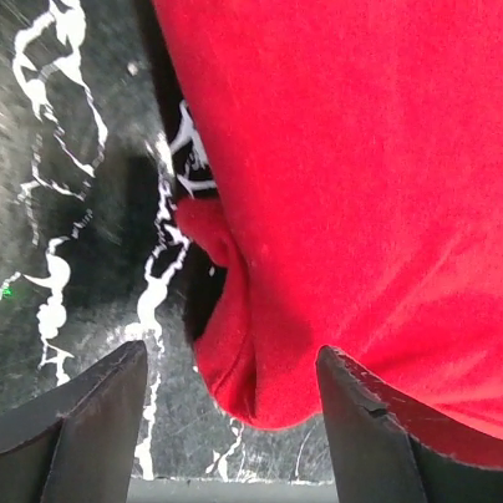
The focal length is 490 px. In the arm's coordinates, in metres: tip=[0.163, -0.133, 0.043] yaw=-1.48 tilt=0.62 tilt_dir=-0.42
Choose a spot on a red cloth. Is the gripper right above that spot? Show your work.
Red cloth: at (423, 156)
Going straight down, the gripper lands at: (217, 341)
Error right in the picture ≈ 0.088 m
Error up in the picture ≈ 0.058 m
Picture right, in the arm's axes = (cos(yaw), sin(yaw)) = (cos(-1.48), sin(-1.48)) = (0.091, -0.996)
Picture up, in the arm's axes = (-sin(yaw), cos(yaw)) = (0.996, 0.091)
Move = error right × picture right + error up × picture up = 0.088 × (0.091, -0.996) + 0.058 × (0.996, 0.091) = (0.066, -0.082) m
Goal = tip + move = (0.163, -0.133) + (0.066, -0.082) = (0.229, -0.215) m
Length of the move = √(0.066² + (-0.082)²) = 0.105 m
Lined up (within 0.02 m)? 0.105 ≥ 0.02, so no
